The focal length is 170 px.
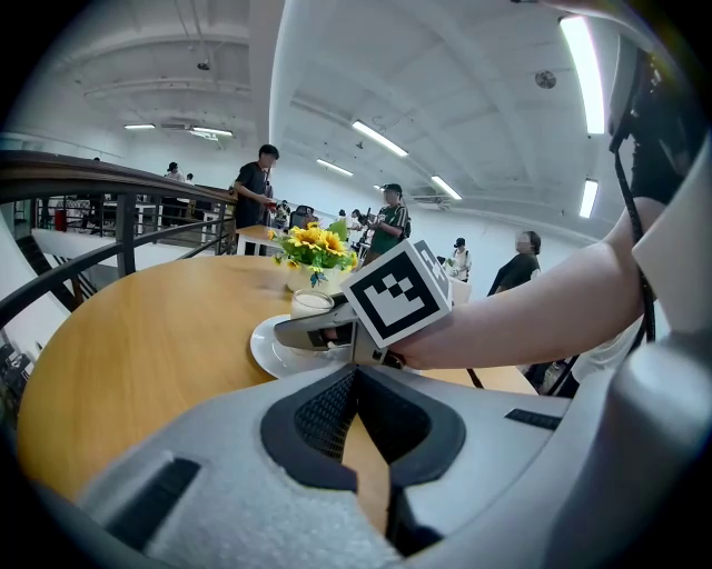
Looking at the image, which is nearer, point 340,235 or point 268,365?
point 268,365

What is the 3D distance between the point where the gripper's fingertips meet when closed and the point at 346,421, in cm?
4.3

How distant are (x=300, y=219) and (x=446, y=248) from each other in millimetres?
4751

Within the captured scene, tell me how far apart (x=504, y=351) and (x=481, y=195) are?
232.88 inches

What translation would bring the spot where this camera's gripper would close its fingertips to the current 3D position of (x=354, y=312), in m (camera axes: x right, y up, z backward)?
(-0.010, 0.026, -0.046)

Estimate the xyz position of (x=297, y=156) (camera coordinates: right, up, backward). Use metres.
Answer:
(-2.034, 4.405, -4.808)

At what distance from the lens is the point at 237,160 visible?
3825mm

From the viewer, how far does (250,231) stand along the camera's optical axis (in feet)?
4.111

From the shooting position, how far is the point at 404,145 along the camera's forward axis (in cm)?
336.3

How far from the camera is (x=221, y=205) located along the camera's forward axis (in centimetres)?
120.6

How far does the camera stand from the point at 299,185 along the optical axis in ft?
16.986

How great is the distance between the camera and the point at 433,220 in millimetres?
5716

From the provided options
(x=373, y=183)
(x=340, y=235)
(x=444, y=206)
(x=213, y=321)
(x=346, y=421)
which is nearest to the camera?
(x=346, y=421)

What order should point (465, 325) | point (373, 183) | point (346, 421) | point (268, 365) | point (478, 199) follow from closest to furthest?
point (346, 421)
point (465, 325)
point (268, 365)
point (478, 199)
point (373, 183)

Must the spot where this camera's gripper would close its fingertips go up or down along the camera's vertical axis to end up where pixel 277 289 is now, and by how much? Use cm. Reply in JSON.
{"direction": "up", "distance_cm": 3.8}

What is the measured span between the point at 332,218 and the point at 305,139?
2.791 m

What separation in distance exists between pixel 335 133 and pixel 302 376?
5.179 meters

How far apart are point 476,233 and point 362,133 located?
14.224 feet

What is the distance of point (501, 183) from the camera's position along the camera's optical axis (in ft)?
10.826

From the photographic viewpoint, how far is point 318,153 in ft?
15.088

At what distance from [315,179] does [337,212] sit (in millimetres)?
1452

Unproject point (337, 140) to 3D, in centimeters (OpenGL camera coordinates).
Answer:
(-51.5, 388.6, -373.4)

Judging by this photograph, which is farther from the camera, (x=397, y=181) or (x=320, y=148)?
(x=397, y=181)

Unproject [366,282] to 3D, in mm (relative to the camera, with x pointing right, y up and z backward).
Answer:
(8, 1, -129)

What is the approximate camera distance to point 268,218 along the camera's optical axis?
2.374 meters

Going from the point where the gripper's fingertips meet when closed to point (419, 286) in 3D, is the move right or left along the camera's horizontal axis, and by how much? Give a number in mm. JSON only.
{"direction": "right", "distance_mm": 38}

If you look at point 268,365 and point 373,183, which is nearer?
point 268,365
